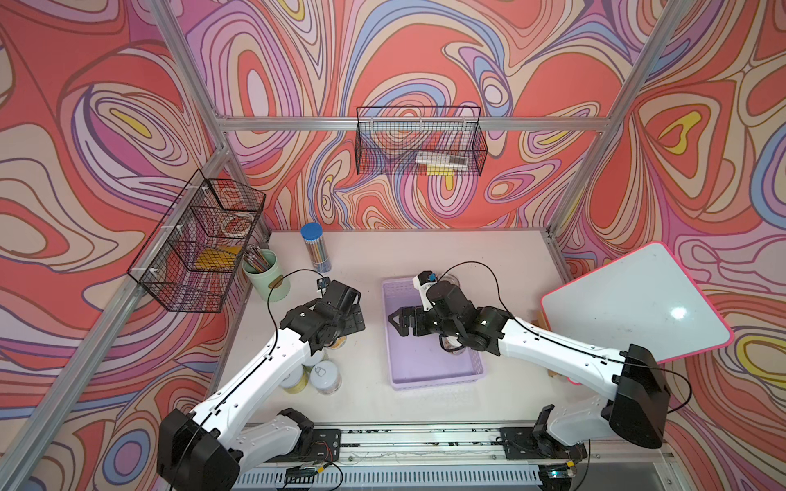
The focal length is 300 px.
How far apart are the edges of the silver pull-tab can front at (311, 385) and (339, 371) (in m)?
0.08
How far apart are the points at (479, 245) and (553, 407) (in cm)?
67.2
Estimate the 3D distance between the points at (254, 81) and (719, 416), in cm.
136.2
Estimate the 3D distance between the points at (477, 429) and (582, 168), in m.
0.91
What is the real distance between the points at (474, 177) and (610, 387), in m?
0.82
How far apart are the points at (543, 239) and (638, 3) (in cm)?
72.9
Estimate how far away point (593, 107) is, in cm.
89.4
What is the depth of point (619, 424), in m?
0.45
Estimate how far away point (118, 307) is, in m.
0.57
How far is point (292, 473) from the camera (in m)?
0.72
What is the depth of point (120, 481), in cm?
60.8
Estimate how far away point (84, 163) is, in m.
0.54
